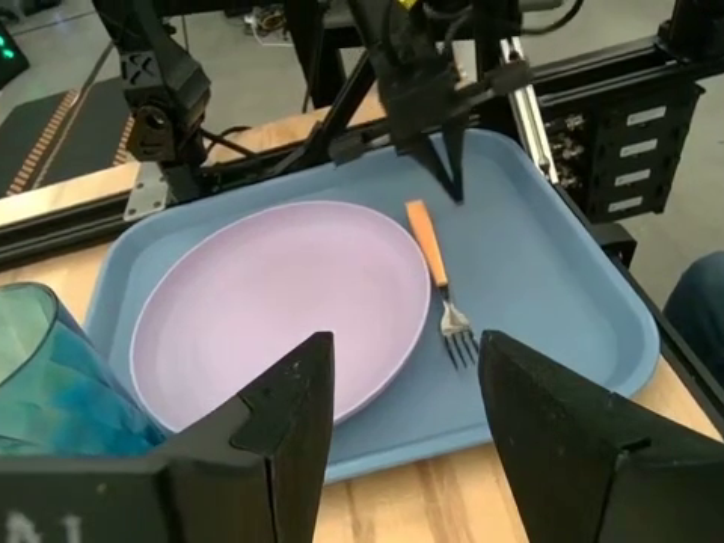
camera range to the spot at pixel (73, 68) ... 3.870 metres
depth of the spot at pixel (347, 370) ... 0.369 metres
Euclidean the spot at pixel (62, 113)–the spot at pixel (231, 104) ... 1.371 metres
farther item, the spot at pixel (231, 104) vs the spot at pixel (174, 269) ... the spot at pixel (231, 104)
greater camera distance (the spot at pixel (507, 285), the spot at pixel (62, 113)) ... the spot at pixel (62, 113)
the spot at pixel (142, 219) z-depth ... 0.556 metres
point-to-point distance the spot at pixel (347, 370)–the spot at pixel (142, 219) ... 0.331 metres
the spot at pixel (174, 269) → the spot at pixel (73, 68) length ... 4.336 metres
